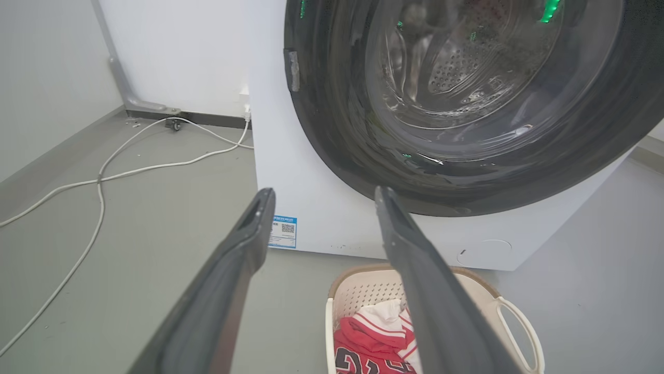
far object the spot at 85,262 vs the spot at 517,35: spot at 85,262
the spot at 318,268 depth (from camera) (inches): 24.2
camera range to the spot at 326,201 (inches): 19.6
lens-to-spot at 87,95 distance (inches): 33.6
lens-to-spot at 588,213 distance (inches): 34.7
